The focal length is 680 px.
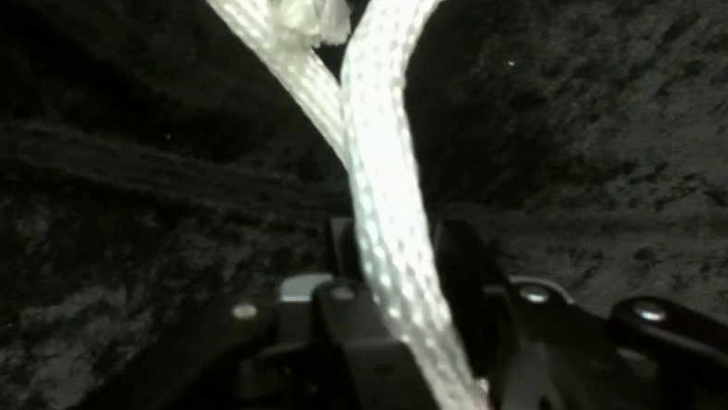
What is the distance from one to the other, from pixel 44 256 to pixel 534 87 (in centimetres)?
16.8

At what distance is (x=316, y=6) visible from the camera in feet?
0.60

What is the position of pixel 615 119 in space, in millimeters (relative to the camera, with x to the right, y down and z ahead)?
(75, -26, 214)

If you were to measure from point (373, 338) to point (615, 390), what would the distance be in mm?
34

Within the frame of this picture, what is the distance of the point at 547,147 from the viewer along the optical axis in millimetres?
217

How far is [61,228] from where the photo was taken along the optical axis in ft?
0.71

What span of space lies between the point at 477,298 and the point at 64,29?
0.464 feet

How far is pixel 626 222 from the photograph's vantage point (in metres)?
0.23

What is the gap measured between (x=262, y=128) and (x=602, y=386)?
0.442ft

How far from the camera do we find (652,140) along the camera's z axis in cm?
21.7

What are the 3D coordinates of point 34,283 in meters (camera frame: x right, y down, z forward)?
(-0.115, 0.028, 0.225)

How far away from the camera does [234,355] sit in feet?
0.35

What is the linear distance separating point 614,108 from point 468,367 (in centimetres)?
10.7

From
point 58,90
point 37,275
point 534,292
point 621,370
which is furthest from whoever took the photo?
point 37,275

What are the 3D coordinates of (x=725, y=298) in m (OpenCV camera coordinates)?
(0.117, 0.030, 0.241)

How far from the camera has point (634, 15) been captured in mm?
201

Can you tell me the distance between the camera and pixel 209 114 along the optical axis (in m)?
0.20

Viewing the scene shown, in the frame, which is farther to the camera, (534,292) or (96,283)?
(96,283)

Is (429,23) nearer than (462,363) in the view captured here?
No

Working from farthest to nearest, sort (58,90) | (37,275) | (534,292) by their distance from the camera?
(37,275), (58,90), (534,292)

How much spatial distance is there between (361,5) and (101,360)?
0.15 meters

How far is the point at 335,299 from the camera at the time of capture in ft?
0.42

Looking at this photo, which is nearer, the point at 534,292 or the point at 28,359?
the point at 534,292
